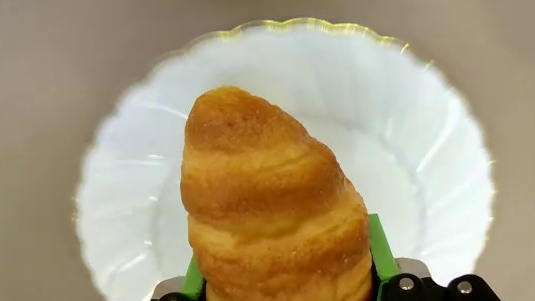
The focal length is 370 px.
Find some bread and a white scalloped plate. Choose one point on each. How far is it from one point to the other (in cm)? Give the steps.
Bread: at (279, 241), depth ≈ 9.3 cm
White scalloped plate: at (404, 137), depth ≈ 16.1 cm
Gap in the image plane ≈ 6.8 cm
Depth gap = 16.1 - 9.3 = 6.8 cm
Total distance = √(gap in the image plane² + depth gap²) = √(6.8² + 6.8²) = 9.6 cm
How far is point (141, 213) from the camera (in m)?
0.171
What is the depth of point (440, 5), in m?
0.148
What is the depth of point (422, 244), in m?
0.185
